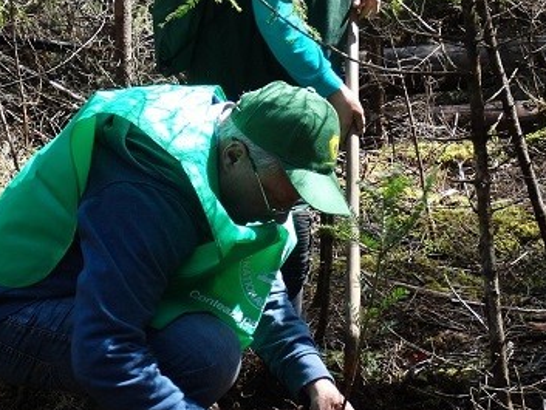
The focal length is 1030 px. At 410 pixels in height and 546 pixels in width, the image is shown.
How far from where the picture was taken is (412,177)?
5898 millimetres

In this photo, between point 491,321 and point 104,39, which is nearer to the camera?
point 491,321

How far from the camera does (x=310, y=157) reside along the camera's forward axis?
2316 millimetres

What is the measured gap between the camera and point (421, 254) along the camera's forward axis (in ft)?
15.1

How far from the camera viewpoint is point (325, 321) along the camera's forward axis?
3.82 meters

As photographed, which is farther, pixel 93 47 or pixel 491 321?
pixel 93 47

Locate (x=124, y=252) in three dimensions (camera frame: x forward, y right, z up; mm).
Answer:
(2207, -321, -104)

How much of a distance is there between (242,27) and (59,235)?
113 centimetres

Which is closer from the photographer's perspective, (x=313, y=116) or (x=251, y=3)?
(x=313, y=116)

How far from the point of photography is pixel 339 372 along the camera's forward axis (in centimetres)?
360

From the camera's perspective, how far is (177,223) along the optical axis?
2273 mm

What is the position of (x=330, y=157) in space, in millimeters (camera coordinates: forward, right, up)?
(2370, 131, 110)

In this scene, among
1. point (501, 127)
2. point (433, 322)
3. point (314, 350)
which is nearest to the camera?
point (314, 350)

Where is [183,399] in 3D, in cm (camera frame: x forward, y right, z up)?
(230, -20, -44)

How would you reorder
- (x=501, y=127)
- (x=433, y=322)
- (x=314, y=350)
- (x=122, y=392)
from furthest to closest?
(x=501, y=127) > (x=433, y=322) > (x=314, y=350) > (x=122, y=392)

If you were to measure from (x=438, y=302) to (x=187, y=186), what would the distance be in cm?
213

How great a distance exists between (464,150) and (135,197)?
4285 mm

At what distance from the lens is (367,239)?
2738 millimetres

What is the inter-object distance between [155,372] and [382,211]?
748 millimetres

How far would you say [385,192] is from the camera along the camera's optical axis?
2.49 meters

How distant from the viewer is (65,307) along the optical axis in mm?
2574

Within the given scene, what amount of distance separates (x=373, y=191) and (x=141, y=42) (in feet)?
15.4

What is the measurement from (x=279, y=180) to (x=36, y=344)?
2.55ft
